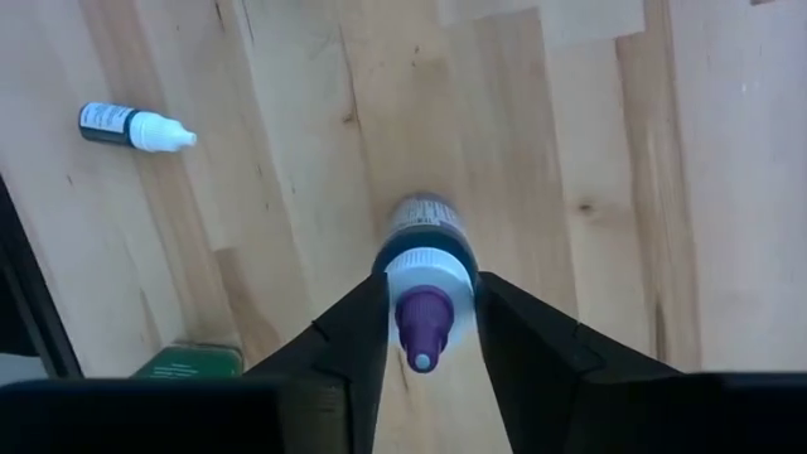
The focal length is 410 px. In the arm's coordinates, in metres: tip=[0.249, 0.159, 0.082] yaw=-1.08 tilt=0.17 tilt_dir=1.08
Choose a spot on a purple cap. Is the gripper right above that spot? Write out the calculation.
Purple cap: at (419, 331)
Where the gripper would land: (441, 296)
Gap right in the picture ≈ -0.005 m
Gap up in the picture ≈ -0.002 m
Picture right, in the arm's axes = (cos(yaw), sin(yaw)) = (cos(-1.08), sin(-1.08)) = (0.471, -0.882)
Picture up, in the arm's axes = (-sin(yaw), cos(yaw)) = (0.882, 0.471)
Move = gap right · picture right + gap up · picture up = -0.005 · (0.471, -0.882) + (-0.002) · (0.882, 0.471) = (-0.004, 0.003) m
New position = tip + move = (0.249, 0.159) + (-0.004, 0.003) = (0.245, 0.162) m
Length of the move = √((-0.004)² + 0.003²) = 0.005 m
Lined up (within 0.02 m)? 0.005 < 0.02, so yes
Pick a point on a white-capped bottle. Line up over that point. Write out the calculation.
White-capped bottle: at (133, 126)
Where the gripper would land: (441, 296)
Gap right in the picture ≈ -0.136 m
Gap up in the picture ≈ 0.047 m
Picture right, in the arm's axes = (cos(yaw), sin(yaw)) = (cos(-1.08), sin(-1.08)) = (0.471, -0.882)
Picture up, in the arm's axes = (-sin(yaw), cos(yaw)) = (0.882, 0.471)
Move = gap right · picture right + gap up · picture up = -0.136 · (0.471, -0.882) + 0.047 · (0.882, 0.471) = (-0.023, 0.142) m
New position = tip + move = (0.249, 0.159) + (-0.023, 0.142) = (0.226, 0.301) m
Length of the move = √((-0.023)² + 0.142²) = 0.144 m
Lined up before the move (within 0.02 m)? 0.144 ≥ 0.02, so no
